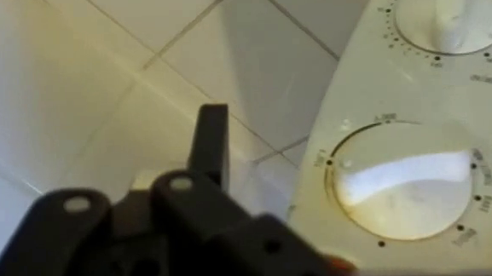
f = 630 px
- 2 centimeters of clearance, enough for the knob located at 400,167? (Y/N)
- N
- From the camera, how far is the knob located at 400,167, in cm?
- Somewhere near 17.7 centimeters.
